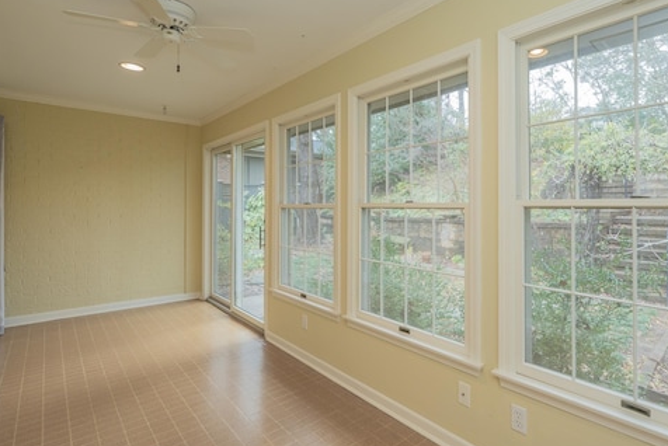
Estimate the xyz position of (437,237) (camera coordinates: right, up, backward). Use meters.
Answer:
(0.63, -0.08, -2.21)

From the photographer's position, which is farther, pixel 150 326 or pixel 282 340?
pixel 150 326

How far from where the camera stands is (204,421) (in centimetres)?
246

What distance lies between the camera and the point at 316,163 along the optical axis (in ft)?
10.6

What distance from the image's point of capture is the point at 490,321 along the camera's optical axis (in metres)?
1.85

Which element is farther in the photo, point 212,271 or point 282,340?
point 212,271

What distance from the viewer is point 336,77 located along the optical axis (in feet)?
9.32

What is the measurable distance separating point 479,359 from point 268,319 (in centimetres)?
241

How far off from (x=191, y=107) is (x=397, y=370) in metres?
4.01

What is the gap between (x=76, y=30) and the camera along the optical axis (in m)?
2.70

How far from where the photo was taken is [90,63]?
335cm

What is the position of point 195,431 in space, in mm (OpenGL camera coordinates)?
(-811, -1235, -2365)

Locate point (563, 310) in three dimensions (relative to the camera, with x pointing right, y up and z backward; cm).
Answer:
(106, -40, -164)

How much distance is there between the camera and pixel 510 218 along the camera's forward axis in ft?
5.71

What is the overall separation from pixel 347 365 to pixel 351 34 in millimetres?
2422

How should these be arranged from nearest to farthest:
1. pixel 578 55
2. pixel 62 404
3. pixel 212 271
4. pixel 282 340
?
pixel 578 55 < pixel 62 404 < pixel 282 340 < pixel 212 271

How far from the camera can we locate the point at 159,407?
265cm

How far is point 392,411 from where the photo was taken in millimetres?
2440

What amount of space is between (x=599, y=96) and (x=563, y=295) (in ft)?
2.96

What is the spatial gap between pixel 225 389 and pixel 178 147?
143 inches

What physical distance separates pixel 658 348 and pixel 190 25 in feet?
9.38

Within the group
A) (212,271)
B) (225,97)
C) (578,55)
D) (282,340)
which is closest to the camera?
(578,55)

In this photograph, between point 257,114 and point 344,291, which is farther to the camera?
point 257,114
